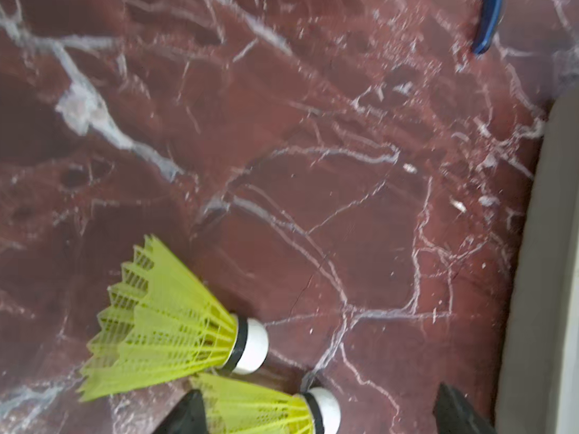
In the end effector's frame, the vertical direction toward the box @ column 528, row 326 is down.
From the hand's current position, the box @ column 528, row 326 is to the right.
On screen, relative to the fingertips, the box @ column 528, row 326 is higher.
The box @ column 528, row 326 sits 242 mm from the camera.
